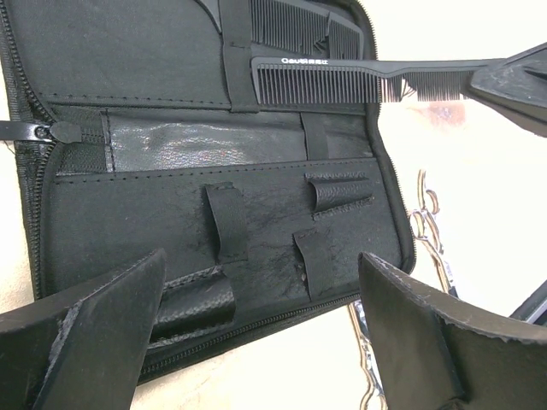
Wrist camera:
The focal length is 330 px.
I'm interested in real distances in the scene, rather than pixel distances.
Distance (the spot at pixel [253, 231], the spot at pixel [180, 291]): 1.9 inches.
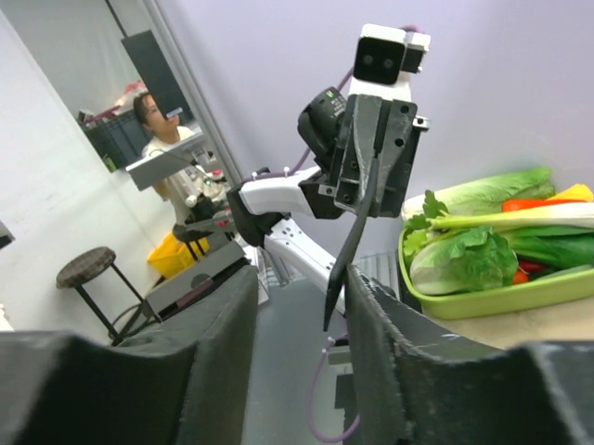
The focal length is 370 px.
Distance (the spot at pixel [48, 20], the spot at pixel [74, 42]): 7.8 inches.
